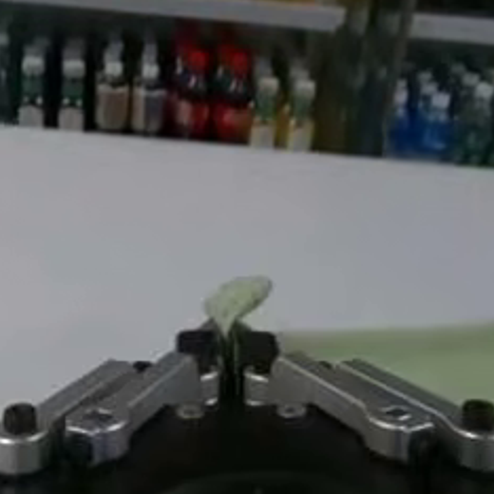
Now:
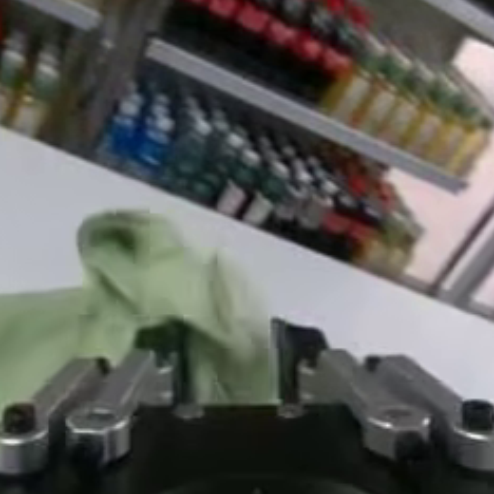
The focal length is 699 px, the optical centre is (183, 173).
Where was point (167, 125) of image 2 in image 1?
[444, 102]
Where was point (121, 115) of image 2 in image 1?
[394, 106]
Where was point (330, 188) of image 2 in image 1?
out of view
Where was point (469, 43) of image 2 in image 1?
out of view
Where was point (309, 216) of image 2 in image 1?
out of view
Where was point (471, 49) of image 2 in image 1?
out of view
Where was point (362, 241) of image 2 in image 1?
out of view
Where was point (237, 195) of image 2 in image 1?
out of view
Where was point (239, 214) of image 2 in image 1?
out of view
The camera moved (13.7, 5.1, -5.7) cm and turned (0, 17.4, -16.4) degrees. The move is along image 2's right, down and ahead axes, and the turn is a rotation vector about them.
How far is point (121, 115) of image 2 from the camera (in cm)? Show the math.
In image 1: (394, 106)
Lens distortion: small
With the camera's turn undone = (394, 106) rotated by (0, -17.4, 16.4) degrees = (188, 139)
Parallax in x = 188 - 121 = 67 px
Pixels from centre = 188 - 183 = 5 px
Depth = (focal length * move right - pixels from centre * move ahead) / parallax = (699 * 13.7 - 5 * (-5.7)) / 67 = (9576.3 - (-28.5)) / 67 = 9604.8 / 67 = 143.4 cm
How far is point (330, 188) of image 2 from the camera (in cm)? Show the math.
In image 1: out of view, so can't triangulate
Depth ~ 162.2 cm
